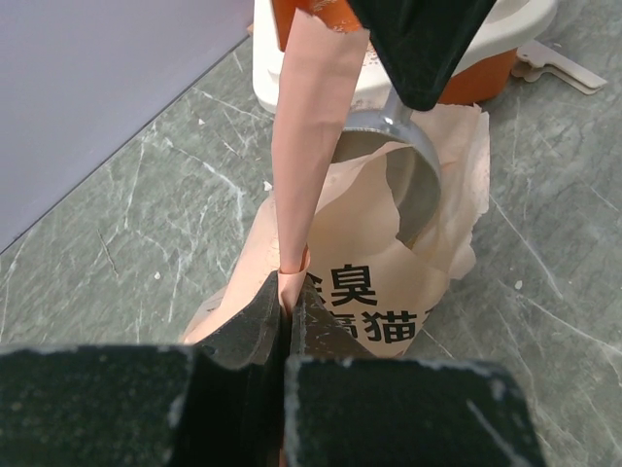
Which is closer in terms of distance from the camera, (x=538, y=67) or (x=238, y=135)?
(x=538, y=67)

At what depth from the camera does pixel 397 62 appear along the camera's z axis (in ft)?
0.48

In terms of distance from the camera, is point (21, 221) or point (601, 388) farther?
point (21, 221)

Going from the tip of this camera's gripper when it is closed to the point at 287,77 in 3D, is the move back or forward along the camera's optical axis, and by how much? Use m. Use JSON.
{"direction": "back", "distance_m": 0.055}

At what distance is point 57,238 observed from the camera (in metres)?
0.58

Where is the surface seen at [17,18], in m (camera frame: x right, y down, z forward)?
(-0.376, -0.278, 0.485)

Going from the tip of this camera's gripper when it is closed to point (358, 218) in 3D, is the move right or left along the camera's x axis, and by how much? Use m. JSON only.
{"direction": "right", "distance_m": 0.026}

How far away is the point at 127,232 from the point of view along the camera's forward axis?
0.53m

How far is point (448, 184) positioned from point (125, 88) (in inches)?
23.33

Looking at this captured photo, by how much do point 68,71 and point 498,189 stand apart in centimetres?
59.9

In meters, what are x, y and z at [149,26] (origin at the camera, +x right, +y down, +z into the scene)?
(-0.247, -0.322, 0.579)

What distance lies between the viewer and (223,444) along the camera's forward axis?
0.05 metres

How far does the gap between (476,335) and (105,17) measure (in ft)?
2.06

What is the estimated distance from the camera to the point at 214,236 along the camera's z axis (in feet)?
1.54

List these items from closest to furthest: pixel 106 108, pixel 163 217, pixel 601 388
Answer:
pixel 601 388
pixel 163 217
pixel 106 108

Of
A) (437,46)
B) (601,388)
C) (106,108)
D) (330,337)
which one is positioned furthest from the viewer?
(106,108)

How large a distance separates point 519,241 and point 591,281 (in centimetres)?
6.2

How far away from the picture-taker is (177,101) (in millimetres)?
635

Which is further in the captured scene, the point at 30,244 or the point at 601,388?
the point at 30,244

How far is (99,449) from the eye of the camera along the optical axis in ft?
0.10

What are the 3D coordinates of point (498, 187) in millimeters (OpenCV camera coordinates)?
(184, -48, 369)

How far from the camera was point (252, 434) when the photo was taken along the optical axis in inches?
2.48

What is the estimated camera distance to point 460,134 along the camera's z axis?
0.644 ft

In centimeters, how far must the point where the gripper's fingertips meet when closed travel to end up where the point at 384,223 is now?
4.7

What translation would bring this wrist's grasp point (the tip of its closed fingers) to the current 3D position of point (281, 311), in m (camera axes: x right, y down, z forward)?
(-0.002, 0.003, -0.046)

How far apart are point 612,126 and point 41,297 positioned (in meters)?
0.71

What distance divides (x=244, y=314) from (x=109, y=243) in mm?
508
